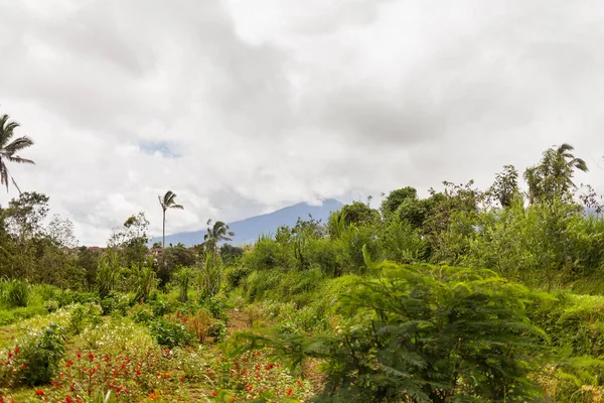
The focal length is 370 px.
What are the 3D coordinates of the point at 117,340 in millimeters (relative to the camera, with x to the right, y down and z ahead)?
(-3104, 2326, 6156)

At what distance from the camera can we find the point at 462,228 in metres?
9.73

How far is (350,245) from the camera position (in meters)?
11.9

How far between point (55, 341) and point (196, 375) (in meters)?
1.89

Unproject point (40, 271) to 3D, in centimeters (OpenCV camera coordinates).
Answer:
(-1132, 303, 1588)

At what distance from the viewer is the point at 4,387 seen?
13.6 ft

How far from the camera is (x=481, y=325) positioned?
1.67 m

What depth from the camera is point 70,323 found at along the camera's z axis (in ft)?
24.5

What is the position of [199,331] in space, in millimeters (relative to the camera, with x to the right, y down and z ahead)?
(-2180, 2782, 7816)

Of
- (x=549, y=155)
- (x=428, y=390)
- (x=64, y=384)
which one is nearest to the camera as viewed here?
(x=428, y=390)

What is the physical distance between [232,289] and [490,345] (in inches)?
701

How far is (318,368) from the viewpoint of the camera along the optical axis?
5.93 ft

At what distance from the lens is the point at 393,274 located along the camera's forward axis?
175cm

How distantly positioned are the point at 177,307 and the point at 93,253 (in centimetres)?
2037

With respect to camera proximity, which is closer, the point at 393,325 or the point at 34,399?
the point at 393,325

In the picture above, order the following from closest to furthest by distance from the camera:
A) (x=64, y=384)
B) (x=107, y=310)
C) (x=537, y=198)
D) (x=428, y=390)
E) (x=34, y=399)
(x=428, y=390) < (x=34, y=399) < (x=64, y=384) < (x=107, y=310) < (x=537, y=198)

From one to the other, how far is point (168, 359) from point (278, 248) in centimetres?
1131

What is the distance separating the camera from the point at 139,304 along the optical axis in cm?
1158

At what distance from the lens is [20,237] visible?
1761cm

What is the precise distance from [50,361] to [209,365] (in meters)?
2.19

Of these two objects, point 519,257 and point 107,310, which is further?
point 107,310

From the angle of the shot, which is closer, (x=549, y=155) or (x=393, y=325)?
(x=393, y=325)

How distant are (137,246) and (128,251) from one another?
0.89 metres
